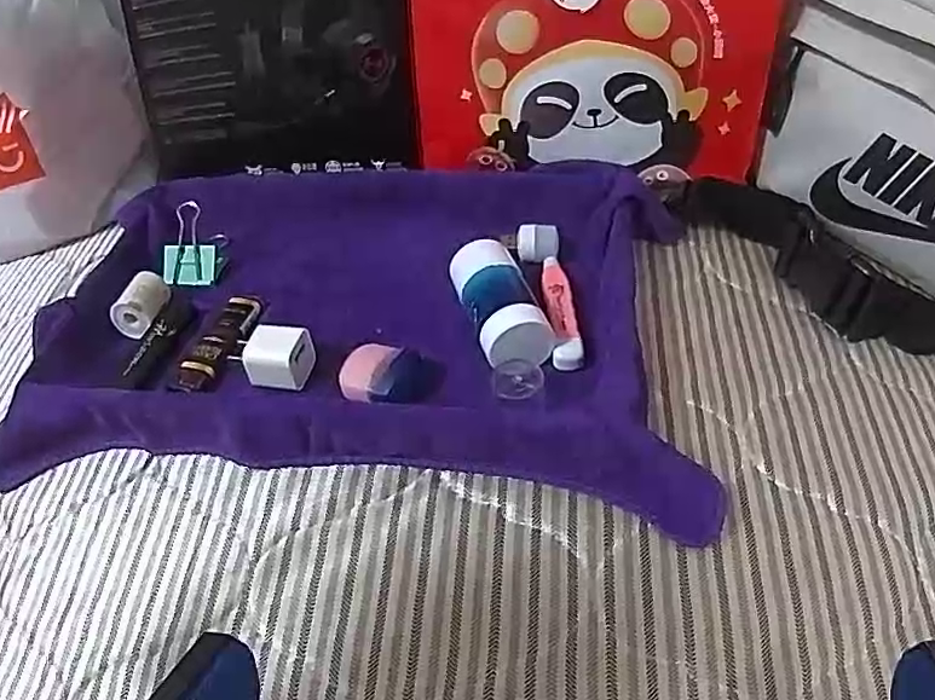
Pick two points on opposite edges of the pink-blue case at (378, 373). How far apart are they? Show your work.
True size ≈ 5.1 cm
Edges: (340, 369), (438, 381)
Size in pixels = √((438 − 340)² + (381 − 369)²) = 99 px
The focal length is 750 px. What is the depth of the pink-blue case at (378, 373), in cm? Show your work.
Distance from the camera = focal length × true size ÷ size in pixels = 750 × 5.1 ÷ 99 = 38.6 cm
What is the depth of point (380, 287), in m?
0.426
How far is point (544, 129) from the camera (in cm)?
45.4
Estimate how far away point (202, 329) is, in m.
0.402
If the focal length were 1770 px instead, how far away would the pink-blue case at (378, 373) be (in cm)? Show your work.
Distance from the camera = focal length × true size ÷ size in pixels = 1770 × 5.1 ÷ 99 = 91.2 cm
